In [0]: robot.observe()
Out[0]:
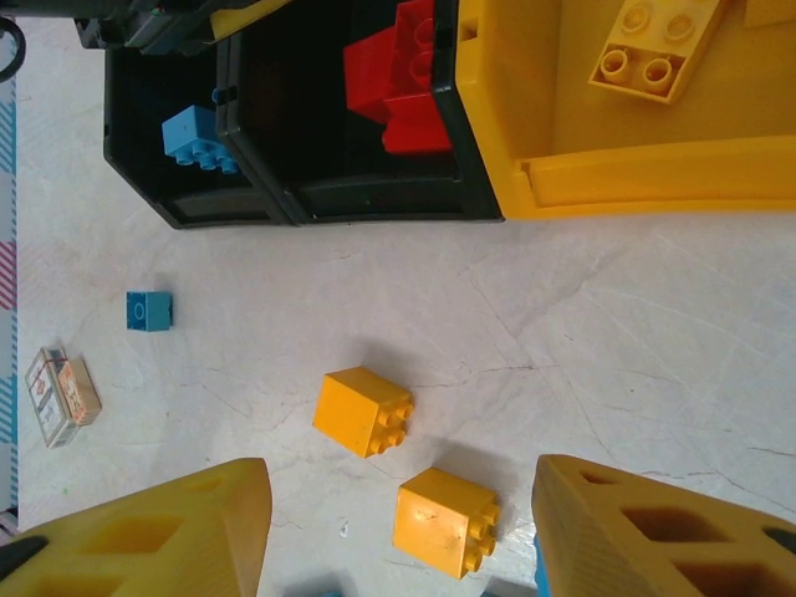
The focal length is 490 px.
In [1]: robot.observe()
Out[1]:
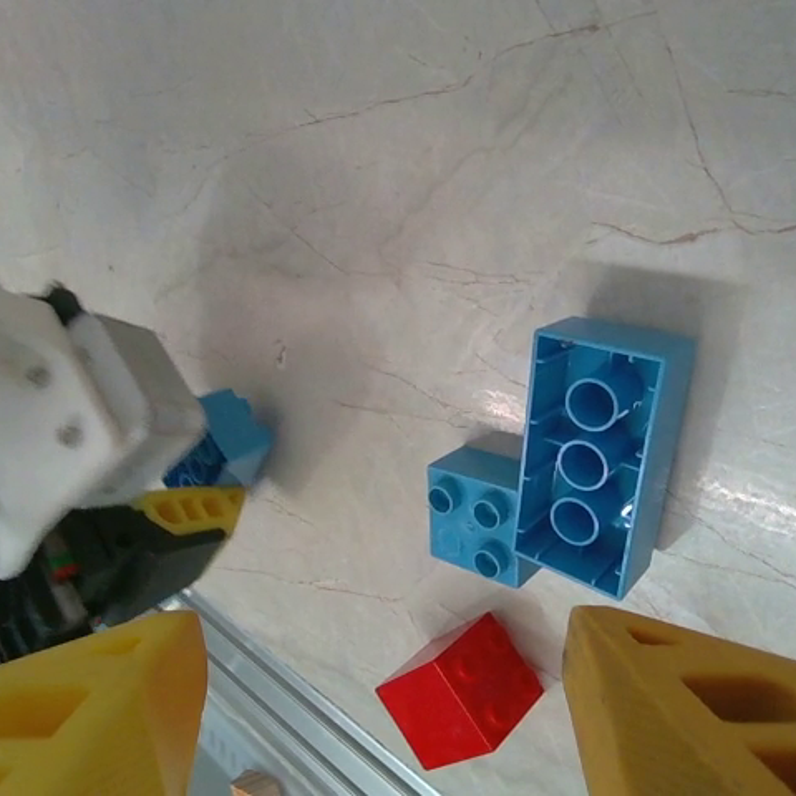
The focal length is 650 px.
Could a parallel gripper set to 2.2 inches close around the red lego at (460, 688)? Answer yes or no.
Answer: Yes.
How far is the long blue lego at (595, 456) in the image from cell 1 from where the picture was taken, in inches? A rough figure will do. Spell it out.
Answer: Six inches.
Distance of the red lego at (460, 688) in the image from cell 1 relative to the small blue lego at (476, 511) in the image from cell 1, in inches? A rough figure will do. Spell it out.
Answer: Two inches.
